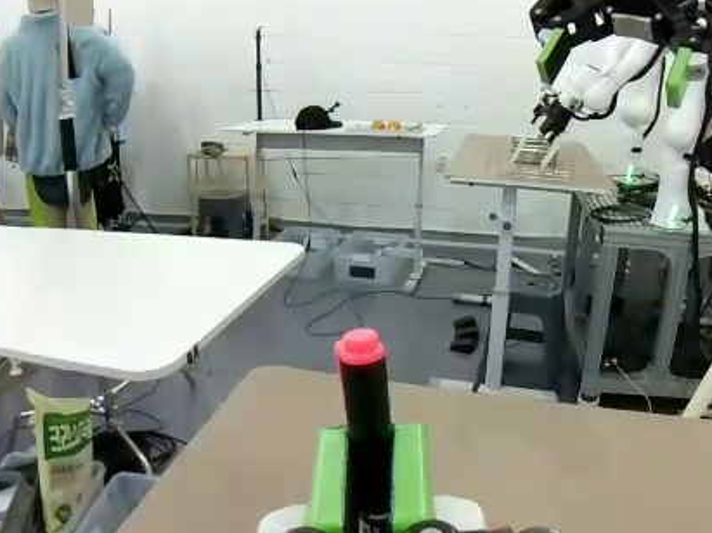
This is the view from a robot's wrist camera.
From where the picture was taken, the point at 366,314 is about 3.25m away.
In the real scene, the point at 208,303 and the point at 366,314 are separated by 2.27m, point to point.
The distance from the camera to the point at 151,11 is 4.16m.
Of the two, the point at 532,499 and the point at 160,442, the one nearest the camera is the point at 532,499.
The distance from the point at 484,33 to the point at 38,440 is 3.34m.
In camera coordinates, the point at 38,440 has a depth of 1.59m.
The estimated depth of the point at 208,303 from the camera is 1.01m.
